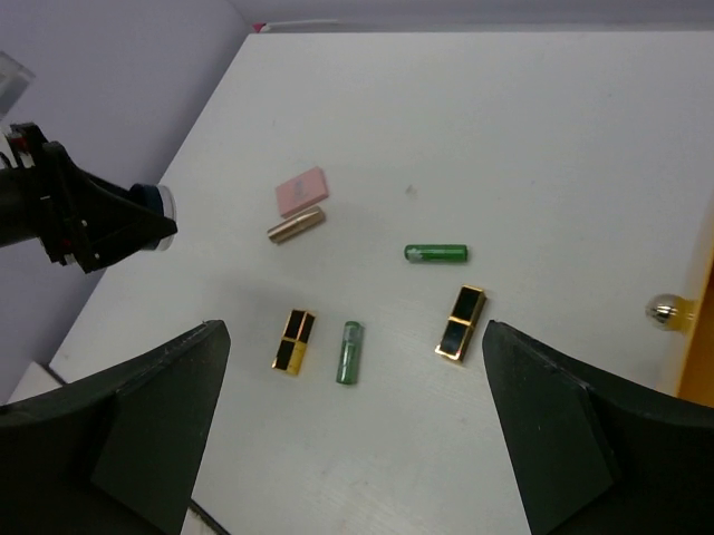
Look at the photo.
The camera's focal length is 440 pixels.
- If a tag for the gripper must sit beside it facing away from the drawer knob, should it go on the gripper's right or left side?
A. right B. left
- B
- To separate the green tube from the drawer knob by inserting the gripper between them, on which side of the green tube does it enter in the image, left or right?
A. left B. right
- B
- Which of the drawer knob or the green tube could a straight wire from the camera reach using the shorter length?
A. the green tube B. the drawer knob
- B
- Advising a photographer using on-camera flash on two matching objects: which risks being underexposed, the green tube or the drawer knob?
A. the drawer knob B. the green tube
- B
